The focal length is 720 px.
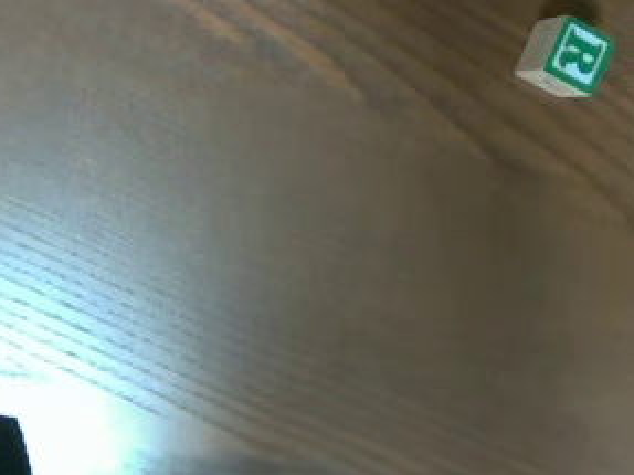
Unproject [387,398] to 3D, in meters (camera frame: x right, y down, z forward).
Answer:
(0.038, 0.084, 0.379)

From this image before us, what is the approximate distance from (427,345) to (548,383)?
2.98 inches

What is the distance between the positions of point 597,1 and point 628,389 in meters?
0.22

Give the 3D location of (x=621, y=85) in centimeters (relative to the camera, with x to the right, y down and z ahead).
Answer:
(16.3, -8.1, 37.1)

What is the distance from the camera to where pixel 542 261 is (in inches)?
14.99

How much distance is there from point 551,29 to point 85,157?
0.23 m

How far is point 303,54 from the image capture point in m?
0.34

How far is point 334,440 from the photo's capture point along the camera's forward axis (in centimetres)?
37.8

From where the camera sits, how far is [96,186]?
0.34 m

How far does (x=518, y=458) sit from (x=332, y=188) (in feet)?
0.61

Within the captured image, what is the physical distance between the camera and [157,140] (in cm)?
33.6

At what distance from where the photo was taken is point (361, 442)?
0.38 meters

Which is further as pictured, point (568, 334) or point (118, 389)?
point (568, 334)

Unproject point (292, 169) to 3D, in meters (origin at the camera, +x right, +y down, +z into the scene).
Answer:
(-0.011, -0.033, 0.349)

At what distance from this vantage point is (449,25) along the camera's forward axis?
0.35 metres

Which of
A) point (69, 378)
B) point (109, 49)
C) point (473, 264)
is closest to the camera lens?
point (109, 49)

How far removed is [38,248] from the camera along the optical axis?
33.6cm

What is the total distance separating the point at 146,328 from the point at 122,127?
96 millimetres

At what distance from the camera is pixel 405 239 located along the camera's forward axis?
365mm

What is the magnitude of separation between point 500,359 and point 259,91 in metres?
0.19

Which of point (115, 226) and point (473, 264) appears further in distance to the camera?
point (473, 264)

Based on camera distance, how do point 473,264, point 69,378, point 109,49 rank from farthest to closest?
point 473,264 → point 69,378 → point 109,49

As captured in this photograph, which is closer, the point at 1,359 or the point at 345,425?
the point at 1,359
